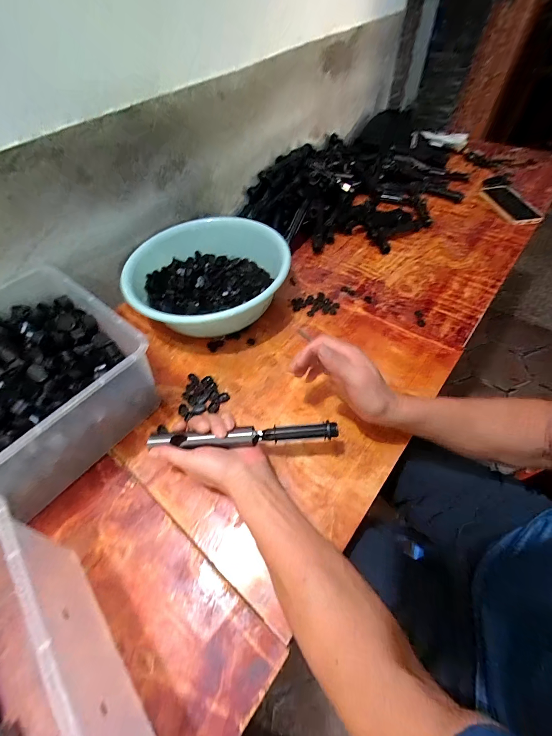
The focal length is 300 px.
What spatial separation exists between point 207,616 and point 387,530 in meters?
0.29

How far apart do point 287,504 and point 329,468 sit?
9.0cm

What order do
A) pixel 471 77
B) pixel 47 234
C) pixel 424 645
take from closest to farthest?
pixel 424 645 < pixel 47 234 < pixel 471 77

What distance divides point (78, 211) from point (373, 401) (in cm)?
55.3

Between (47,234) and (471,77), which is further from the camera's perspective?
(471,77)

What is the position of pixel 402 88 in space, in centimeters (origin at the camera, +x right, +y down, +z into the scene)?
(52.8, -117.0, 124.5)

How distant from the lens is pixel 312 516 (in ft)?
1.23

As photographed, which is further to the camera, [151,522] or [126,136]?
[126,136]

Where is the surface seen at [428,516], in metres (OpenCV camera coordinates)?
(0.239, 0.233, 0.466)

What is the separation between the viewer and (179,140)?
562mm

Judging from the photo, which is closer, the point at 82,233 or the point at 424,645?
the point at 424,645

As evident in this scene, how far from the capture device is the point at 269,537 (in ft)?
1.06

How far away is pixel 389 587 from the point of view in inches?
16.48

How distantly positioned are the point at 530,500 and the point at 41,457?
0.66m

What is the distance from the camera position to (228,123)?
24.17 inches

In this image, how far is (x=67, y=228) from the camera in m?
0.49

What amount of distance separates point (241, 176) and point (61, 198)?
401 mm

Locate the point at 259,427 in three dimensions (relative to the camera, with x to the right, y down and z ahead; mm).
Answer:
(-26, 91, 451)

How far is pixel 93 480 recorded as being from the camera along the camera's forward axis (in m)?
0.42

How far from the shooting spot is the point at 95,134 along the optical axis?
1.519ft

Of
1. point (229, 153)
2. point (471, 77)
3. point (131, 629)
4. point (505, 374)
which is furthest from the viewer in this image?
point (471, 77)

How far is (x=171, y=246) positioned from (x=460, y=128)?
6.488 feet

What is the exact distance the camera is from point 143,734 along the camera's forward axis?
274 mm
